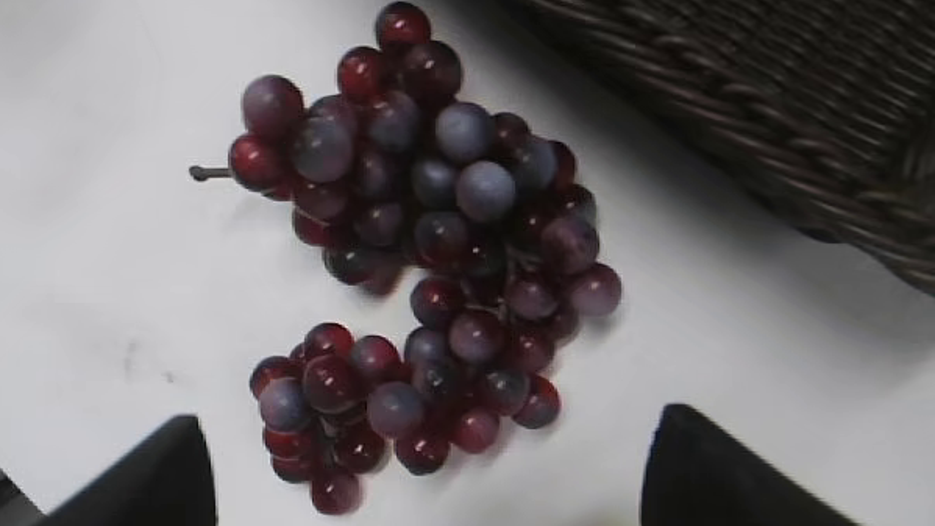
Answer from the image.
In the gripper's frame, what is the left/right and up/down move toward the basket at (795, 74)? right 0.130 metres / up 0.038 metres
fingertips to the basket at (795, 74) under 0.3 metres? yes
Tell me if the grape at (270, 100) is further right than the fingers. no
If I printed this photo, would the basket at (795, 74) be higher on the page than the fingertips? yes
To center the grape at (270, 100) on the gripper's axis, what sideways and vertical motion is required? left 0.044 metres / up 0.037 metres
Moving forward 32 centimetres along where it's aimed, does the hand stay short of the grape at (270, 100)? no
